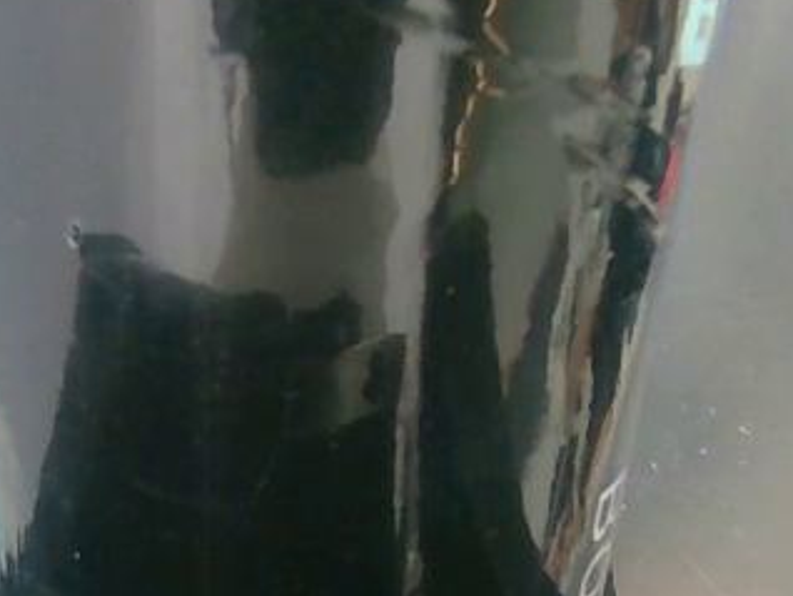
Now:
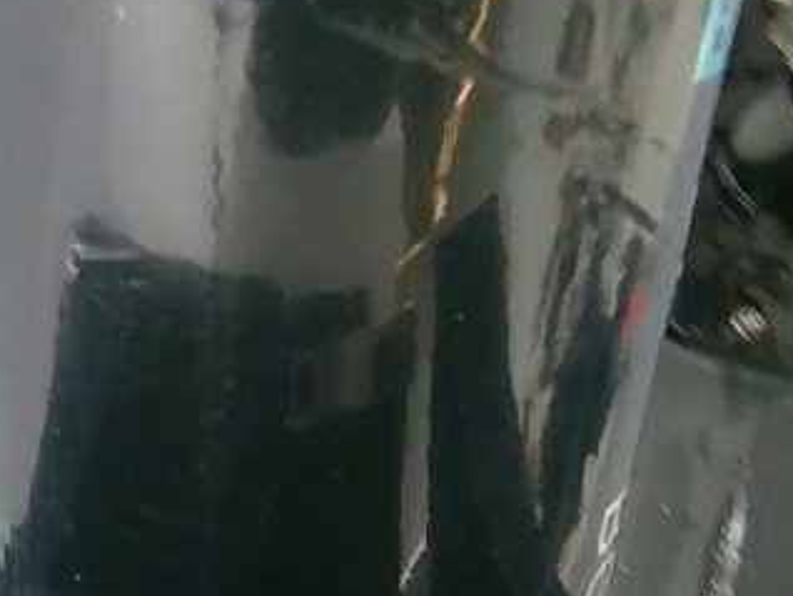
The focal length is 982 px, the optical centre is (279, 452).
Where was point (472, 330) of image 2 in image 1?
moved
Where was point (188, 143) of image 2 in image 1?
moved
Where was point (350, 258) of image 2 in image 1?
moved
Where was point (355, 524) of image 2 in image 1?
moved
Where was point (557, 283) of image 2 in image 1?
moved
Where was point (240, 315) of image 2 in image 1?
moved
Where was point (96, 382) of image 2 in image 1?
moved
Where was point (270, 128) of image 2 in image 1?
moved
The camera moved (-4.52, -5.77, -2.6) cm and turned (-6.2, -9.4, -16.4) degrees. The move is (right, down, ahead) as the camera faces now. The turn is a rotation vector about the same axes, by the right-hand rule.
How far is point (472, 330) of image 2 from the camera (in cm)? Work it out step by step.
Same point in image 1: it moved, so can't triangulate
Estimated depth ≈ 6.7 cm
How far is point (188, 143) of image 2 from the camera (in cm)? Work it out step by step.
Same point in image 1: it moved, so can't triangulate
Estimated depth ≈ 6.0 cm
